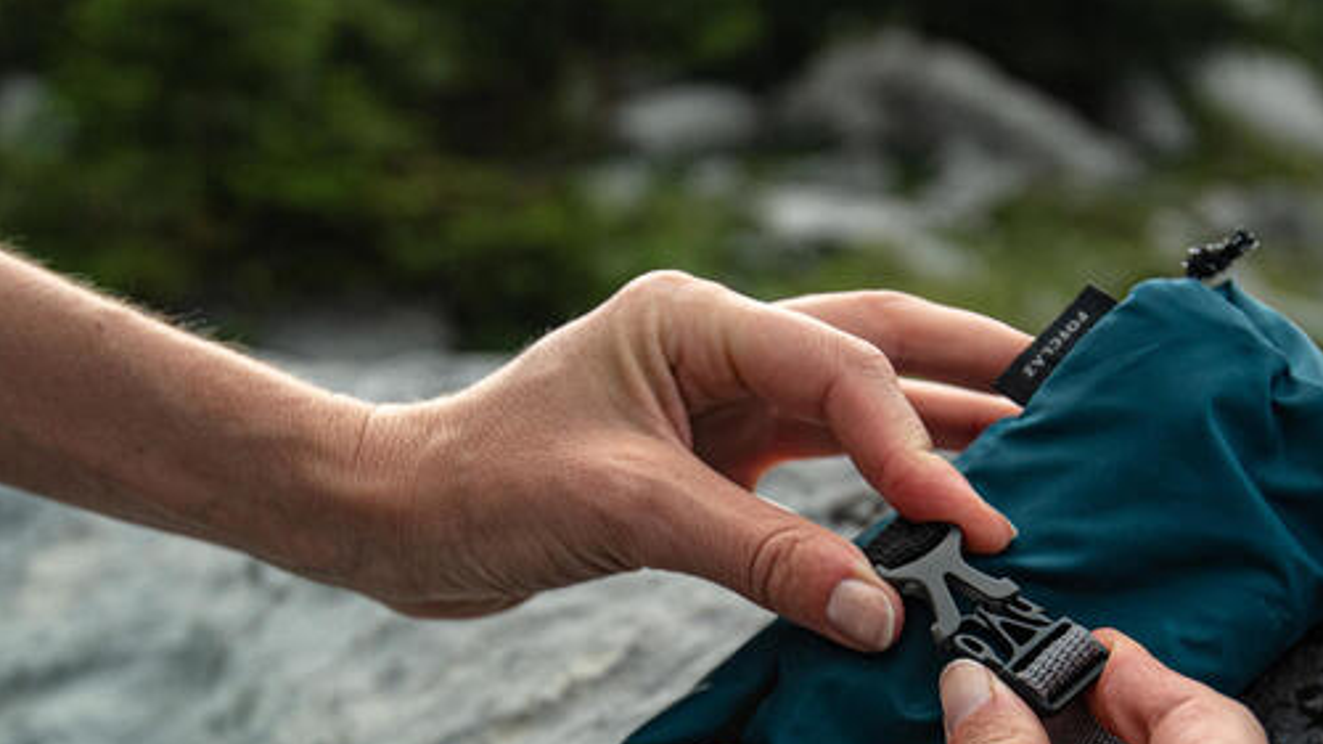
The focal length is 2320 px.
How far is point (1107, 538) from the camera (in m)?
0.475
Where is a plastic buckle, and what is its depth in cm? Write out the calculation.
Position in the image: (988, 615)
Edge pixels: (877, 533), (1086, 689)
Size in pixels = sqrt((1086 - 877)^2 + (689 - 533)^2) = 261 px
Physical size ≈ 5.2 cm
Distance from the camera = focal length * physical size / size in pixels = 2320 * 5.2 / 261 = 46.2 cm
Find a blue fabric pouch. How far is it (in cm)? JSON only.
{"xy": [1107, 525], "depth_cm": 47.7}
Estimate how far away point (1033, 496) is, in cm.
48.6
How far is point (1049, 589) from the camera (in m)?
0.476
